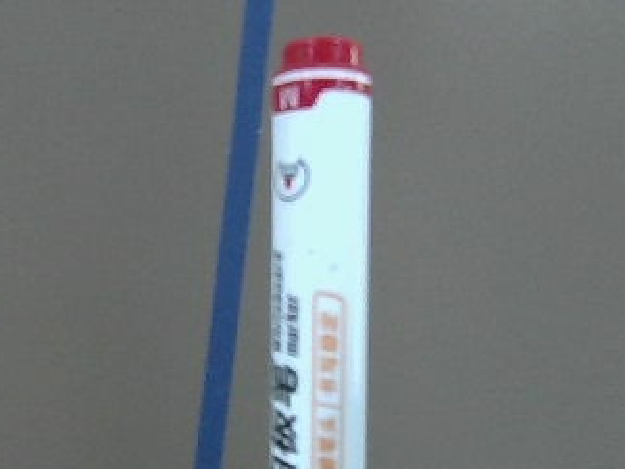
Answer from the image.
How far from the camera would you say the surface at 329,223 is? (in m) about 0.123 meters
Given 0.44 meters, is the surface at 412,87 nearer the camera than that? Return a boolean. true
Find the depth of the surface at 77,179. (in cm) about 30.3 centimeters
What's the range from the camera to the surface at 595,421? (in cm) about 32.9 centimeters
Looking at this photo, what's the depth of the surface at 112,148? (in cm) about 30.5 centimeters
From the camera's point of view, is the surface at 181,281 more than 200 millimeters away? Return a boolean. true
